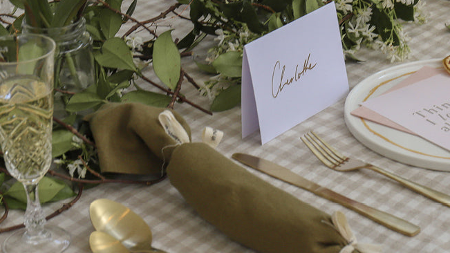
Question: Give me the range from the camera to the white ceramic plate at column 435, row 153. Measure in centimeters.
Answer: About 114.4 centimeters

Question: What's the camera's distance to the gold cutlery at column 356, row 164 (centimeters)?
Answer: About 113.0 centimeters

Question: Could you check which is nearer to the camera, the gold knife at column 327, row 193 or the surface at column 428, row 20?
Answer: The gold knife at column 327, row 193

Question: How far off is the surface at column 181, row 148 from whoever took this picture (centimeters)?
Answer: About 108.9 centimeters

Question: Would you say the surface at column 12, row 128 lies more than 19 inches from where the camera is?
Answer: Yes

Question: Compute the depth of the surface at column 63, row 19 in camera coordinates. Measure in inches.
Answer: About 44.2 inches

